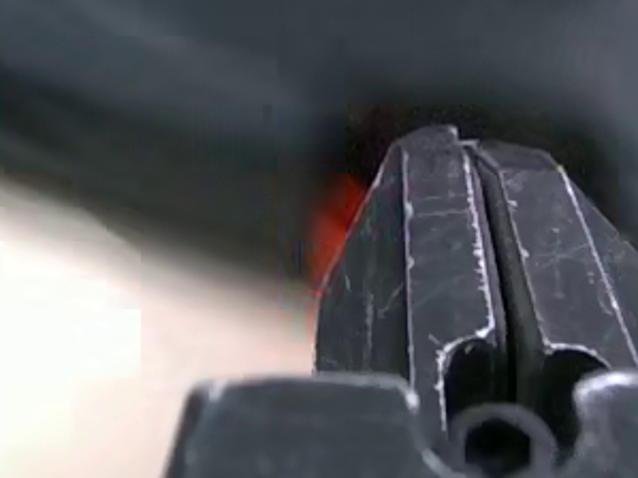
1. What is the depth value of the point at x=201, y=438? Roughly is fine. Write numbers in words.
Two inches
2. Estimate depth: the point at x=589, y=150. Roughly is fine. Write numbers in words.
Five inches
3. Tell me the distance from the viewpoint to the point at x=417, y=255. Roughly is fine. Write numbers in words.
Three inches
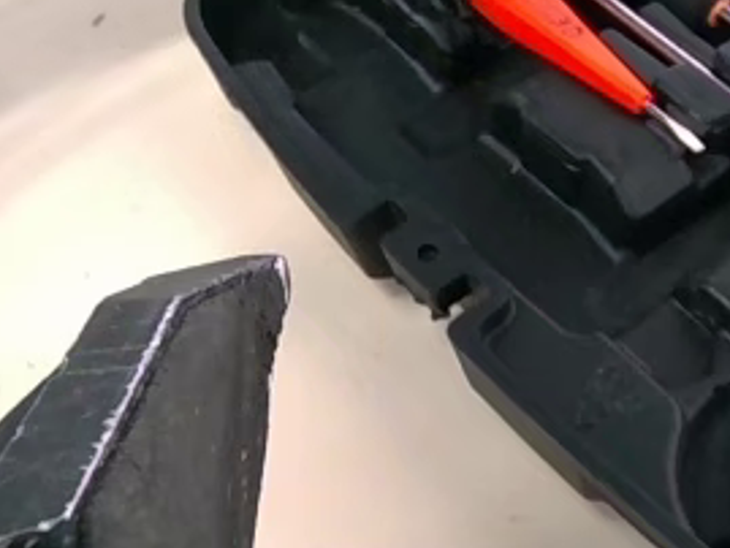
4. What is the depth value of the point at x=451, y=470? Roughly is fine. Write numbers in words.
Nine inches
5. Estimate depth: the point at x=23, y=180. Roughly is fine. Write numbers in words.
Twelve inches
6. Tell me the distance from the viewpoint to the point at x=489, y=20. Roughly is fine. Write numbers in words.
Eleven inches
